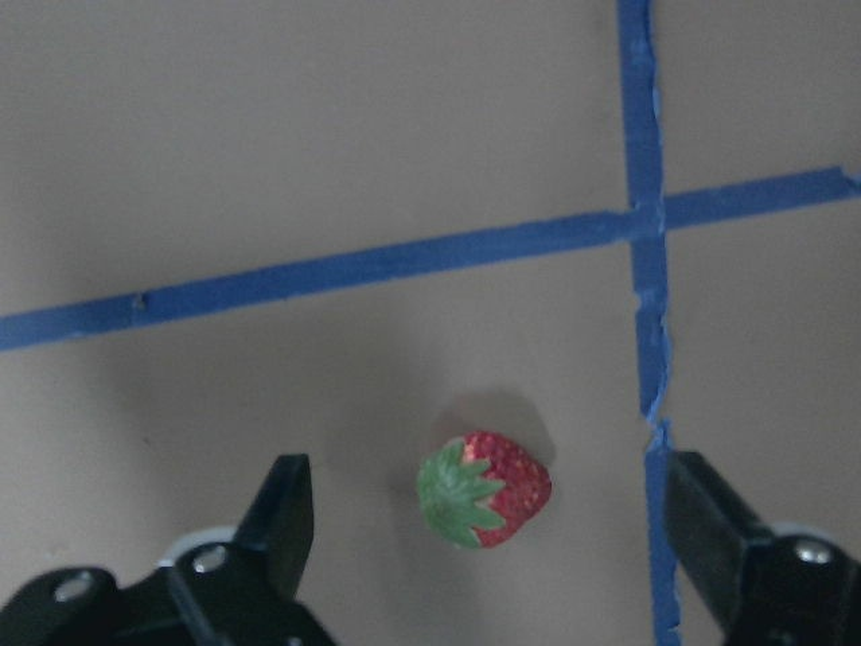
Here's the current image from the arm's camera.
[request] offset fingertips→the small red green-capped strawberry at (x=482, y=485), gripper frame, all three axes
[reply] left: 0.0 cm, down: 1.1 cm, forward: 1.5 cm
